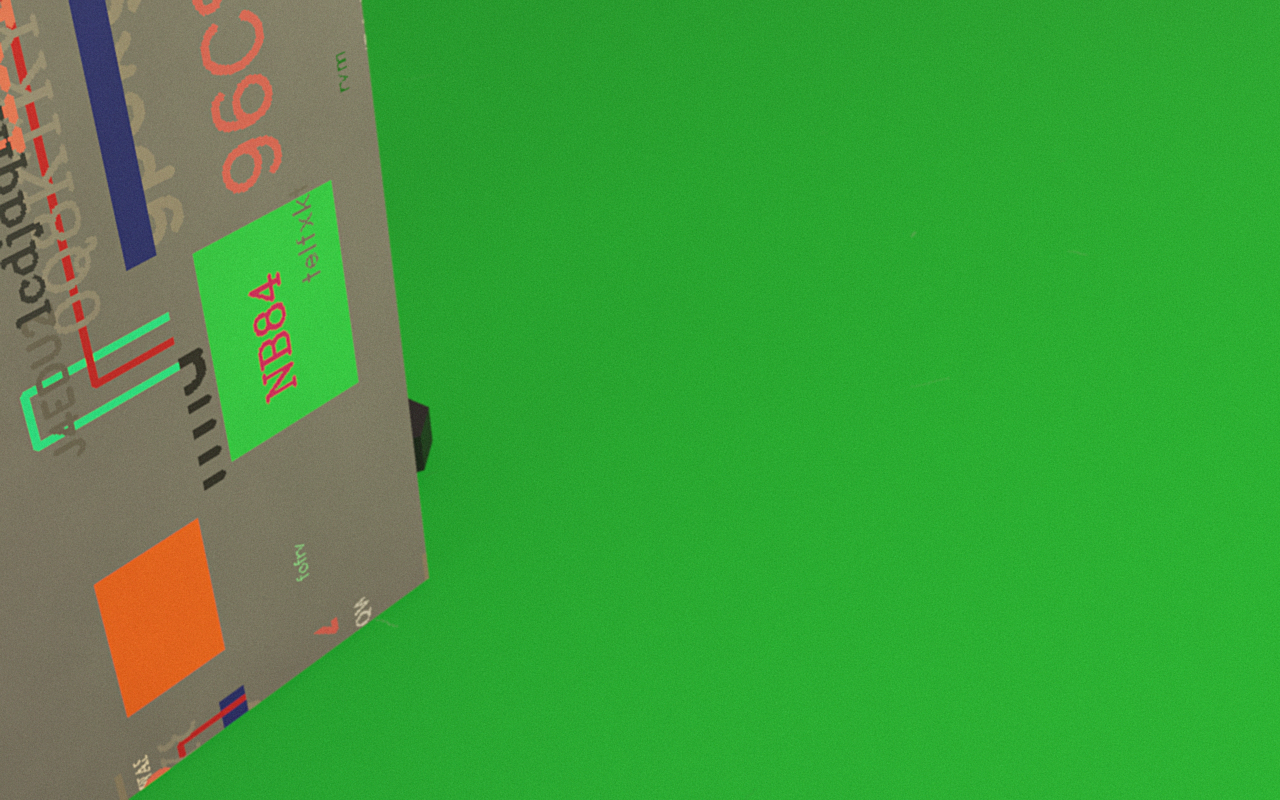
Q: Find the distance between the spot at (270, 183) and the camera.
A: around 33.1 cm
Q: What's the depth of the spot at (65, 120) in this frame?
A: around 29.2 cm
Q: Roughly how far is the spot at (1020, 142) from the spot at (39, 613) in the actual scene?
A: around 33.6 cm
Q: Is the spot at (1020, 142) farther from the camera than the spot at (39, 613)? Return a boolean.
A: true
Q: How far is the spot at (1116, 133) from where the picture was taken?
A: around 56.3 cm
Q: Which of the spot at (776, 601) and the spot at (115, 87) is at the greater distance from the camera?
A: the spot at (776, 601)
